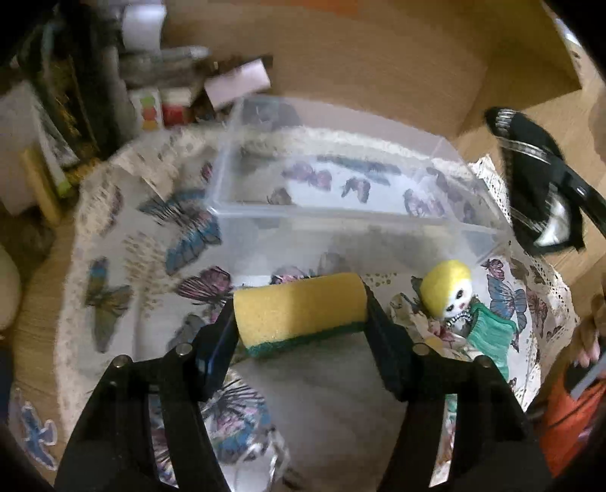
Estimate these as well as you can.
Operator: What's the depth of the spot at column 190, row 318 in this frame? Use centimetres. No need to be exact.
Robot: 13 centimetres.
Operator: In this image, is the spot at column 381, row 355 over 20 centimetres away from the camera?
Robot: No.
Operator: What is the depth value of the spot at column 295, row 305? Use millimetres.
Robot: 103 millimetres.
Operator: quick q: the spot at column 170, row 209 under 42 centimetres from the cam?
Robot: Yes.
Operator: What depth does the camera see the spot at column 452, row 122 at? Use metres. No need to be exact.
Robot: 0.30 metres.
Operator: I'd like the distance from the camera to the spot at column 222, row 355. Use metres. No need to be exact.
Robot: 0.08 metres.
